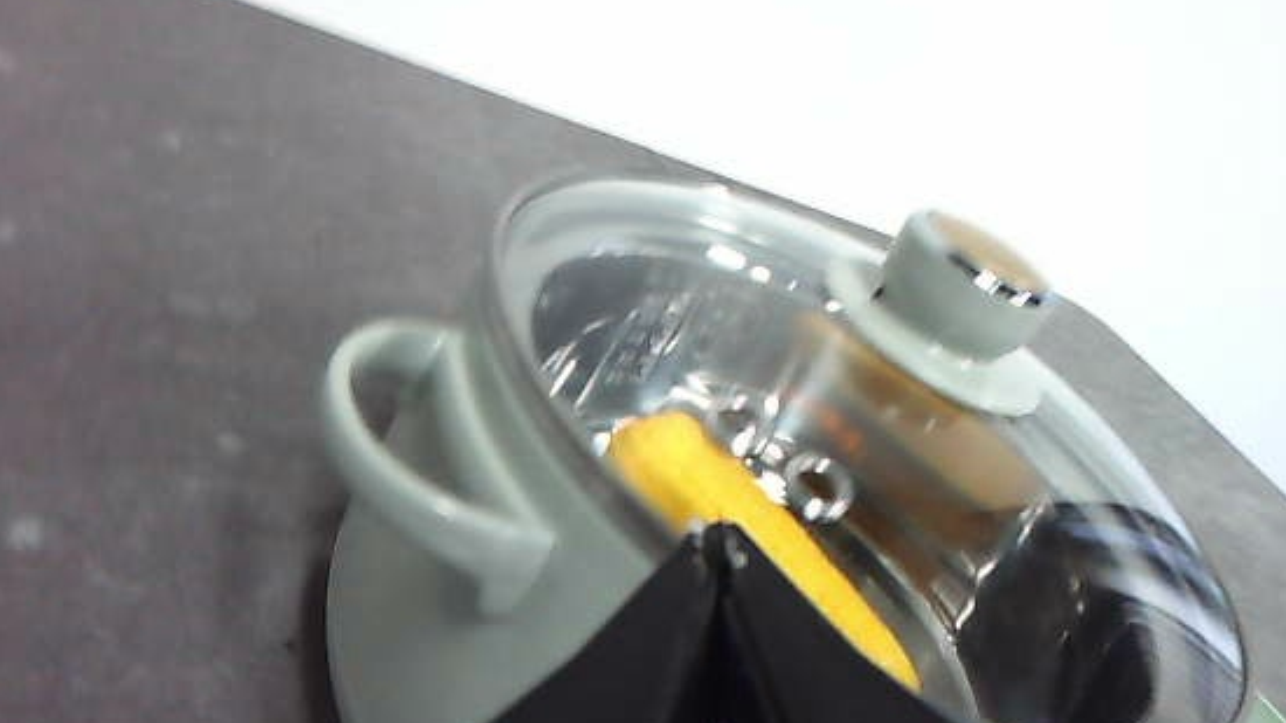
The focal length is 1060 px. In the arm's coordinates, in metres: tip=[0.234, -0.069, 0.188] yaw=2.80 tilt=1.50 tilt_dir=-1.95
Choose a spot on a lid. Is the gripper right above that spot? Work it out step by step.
Lid: at (1060, 614)
Where the gripper would land: below the image
Error right in the image ~ 0.175 m
Error up in the image ~ 0.178 m
Image right, in the arm's axes = (cos(yaw), sin(yaw)) = (cos(2.80), sin(2.80)) = (-0.942, 0.335)
Image up, in the arm's axes = (-sin(yaw), cos(yaw)) = (-0.335, -0.942)
Move = error right * image right + error up * image up = 0.175 * (-0.942, 0.335) + 0.178 * (-0.335, -0.942) = (-0.224, -0.109) m
New position = tip + move = (0.234, -0.069) + (-0.224, -0.109) = (0.010, -0.178) m
Distance to move = sqrt((-0.224)**2 + (-0.109)**2) = 0.249 m
Lined up (within 0.02 m)? 0.249 >= 0.02, so no
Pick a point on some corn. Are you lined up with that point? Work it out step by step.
Corn: at (665, 455)
Where the gripper would land: below the image
Error right in the image ~ 0.029 m
Error up in the image ~ 0.179 m
Image right, in the arm's axes = (cos(yaw), sin(yaw)) = (cos(2.80), sin(2.80)) = (-0.942, 0.335)
Image up, in the arm's axes = (-sin(yaw), cos(yaw)) = (-0.335, -0.942)
Move = error right * image right + error up * image up = 0.029 * (-0.942, 0.335) + 0.179 * (-0.335, -0.942) = (-0.087, -0.159) m
New position = tip + move = (0.234, -0.069) + (-0.087, -0.159) = (0.147, -0.228) m
Distance to move = sqrt((-0.087)**2 + (-0.159)**2) = 0.181 m
Lined up (within 0.02 m)? 0.181 >= 0.02, so no
